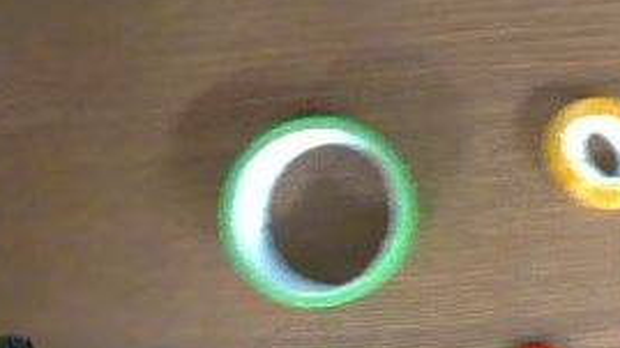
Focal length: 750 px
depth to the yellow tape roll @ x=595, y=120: 38.4 centimeters
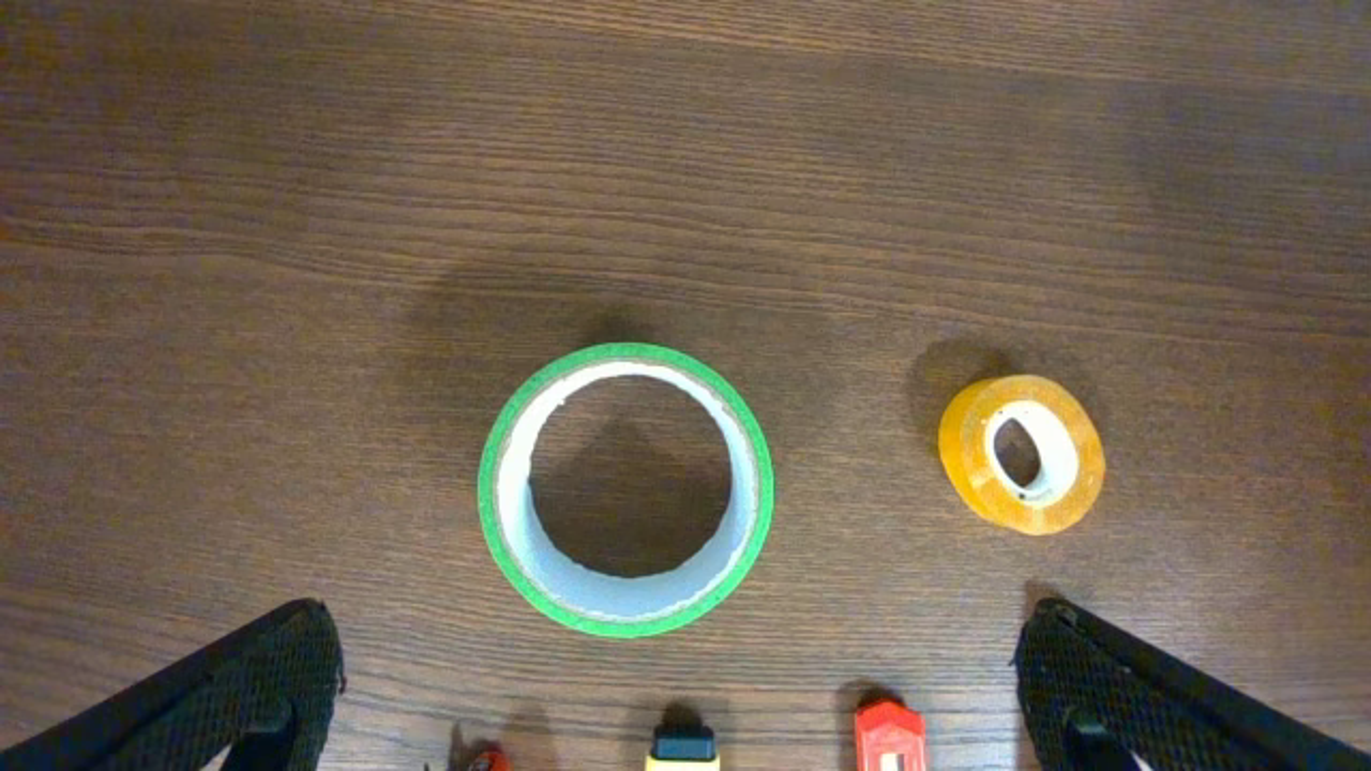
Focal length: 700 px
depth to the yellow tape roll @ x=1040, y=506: 25.0 centimeters
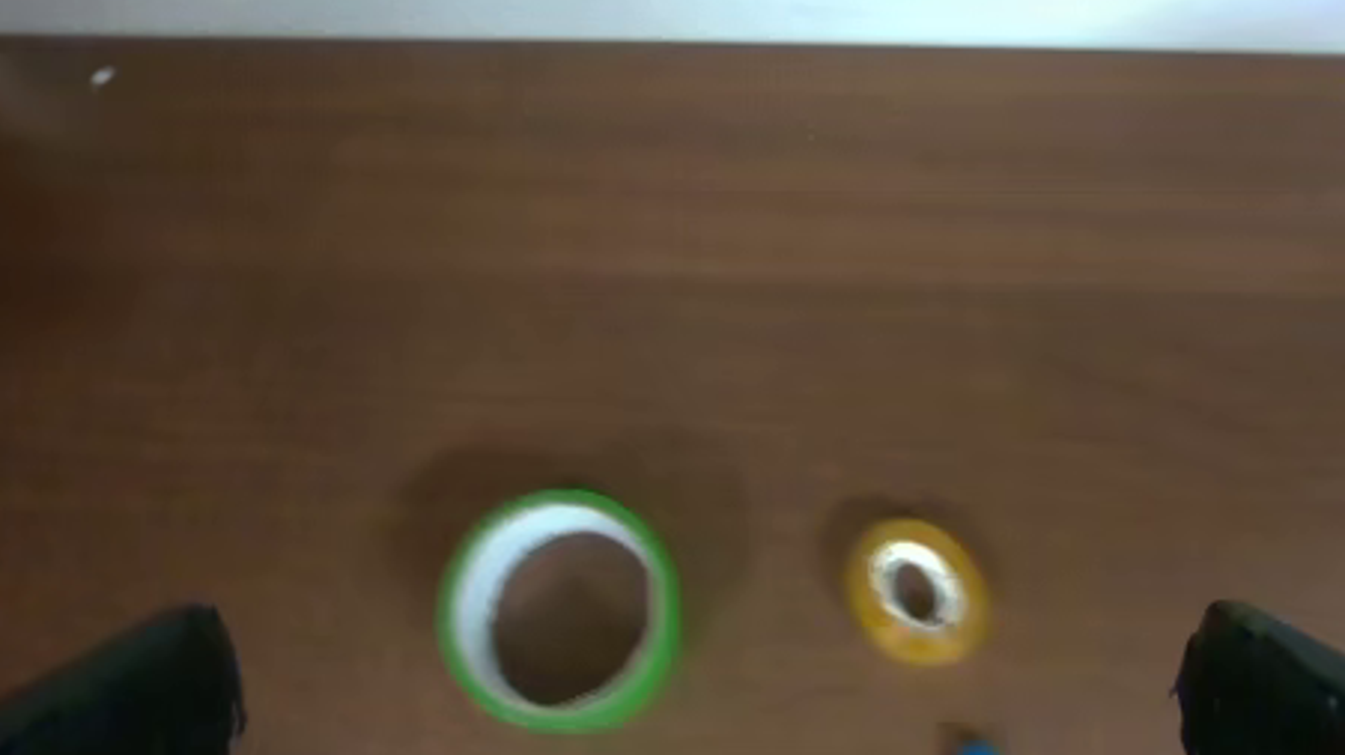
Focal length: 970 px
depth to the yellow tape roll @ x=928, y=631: 39.7 centimeters
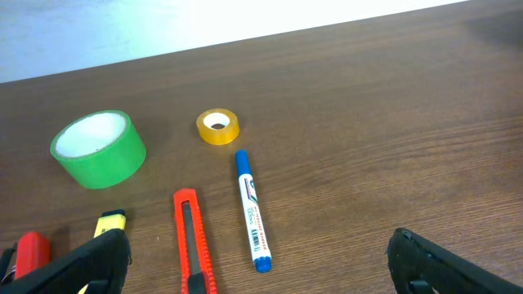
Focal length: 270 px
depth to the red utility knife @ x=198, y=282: 20.9 centimeters
